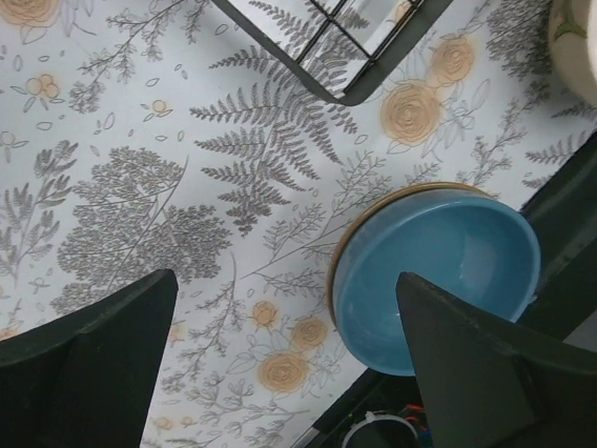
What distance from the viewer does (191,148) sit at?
0.26 metres

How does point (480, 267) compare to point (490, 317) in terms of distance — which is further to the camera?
point (480, 267)

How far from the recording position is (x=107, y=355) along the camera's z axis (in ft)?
0.31

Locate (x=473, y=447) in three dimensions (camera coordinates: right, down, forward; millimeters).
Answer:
(38, 49, 89)

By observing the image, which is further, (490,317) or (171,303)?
(171,303)

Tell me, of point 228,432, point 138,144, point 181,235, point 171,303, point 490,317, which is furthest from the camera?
point 228,432

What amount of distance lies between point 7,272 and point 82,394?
0.796ft

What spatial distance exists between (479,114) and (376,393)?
231mm

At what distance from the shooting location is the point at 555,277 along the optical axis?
1.073 feet

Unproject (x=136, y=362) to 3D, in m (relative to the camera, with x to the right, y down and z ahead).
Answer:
(-0.045, 0.038, 0.112)

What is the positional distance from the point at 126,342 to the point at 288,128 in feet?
0.61

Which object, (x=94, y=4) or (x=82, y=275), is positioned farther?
(x=82, y=275)

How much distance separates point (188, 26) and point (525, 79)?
21.6 centimetres

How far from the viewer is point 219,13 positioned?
0.781ft

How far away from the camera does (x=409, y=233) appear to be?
0.823 feet

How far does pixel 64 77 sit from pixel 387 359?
0.25 metres

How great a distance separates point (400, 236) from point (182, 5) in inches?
7.27

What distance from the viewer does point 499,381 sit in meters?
0.08

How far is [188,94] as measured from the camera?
250mm

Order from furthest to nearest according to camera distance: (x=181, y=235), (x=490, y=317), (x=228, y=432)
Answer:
(x=228, y=432) > (x=181, y=235) > (x=490, y=317)

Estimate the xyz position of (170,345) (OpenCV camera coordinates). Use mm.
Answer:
(-96, 91, 305)

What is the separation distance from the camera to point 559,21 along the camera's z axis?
0.23m

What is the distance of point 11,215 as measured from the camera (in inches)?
10.23
